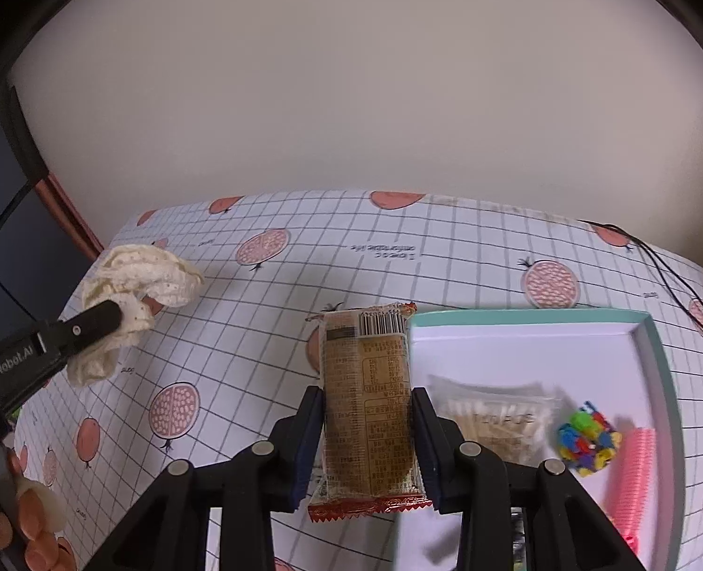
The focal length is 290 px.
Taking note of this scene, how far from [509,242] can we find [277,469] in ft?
0.981

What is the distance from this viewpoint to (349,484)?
0.093 meters

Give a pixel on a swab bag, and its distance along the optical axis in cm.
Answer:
[498, 424], 14.3 cm

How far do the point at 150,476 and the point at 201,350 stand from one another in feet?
0.476

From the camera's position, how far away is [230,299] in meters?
0.302

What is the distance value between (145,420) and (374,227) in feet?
1.088

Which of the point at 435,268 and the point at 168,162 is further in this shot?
the point at 168,162

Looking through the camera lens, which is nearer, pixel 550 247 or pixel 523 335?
pixel 523 335

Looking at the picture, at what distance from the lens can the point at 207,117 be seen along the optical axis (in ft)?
1.335

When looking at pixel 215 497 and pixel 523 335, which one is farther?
pixel 523 335

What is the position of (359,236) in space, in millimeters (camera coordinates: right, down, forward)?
(8, -55, 322)

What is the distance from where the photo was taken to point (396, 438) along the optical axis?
100 millimetres

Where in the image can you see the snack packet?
(365, 405)

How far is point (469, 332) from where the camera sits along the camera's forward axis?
208 mm

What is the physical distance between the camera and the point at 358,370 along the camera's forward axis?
11.6 cm

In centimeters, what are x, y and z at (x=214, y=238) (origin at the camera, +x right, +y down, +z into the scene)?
(-20.3, -7.4, 39.4)

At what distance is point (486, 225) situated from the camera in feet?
0.978

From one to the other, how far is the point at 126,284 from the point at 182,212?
1.434ft

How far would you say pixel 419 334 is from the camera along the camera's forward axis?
0.217m

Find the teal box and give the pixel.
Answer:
(658, 363)
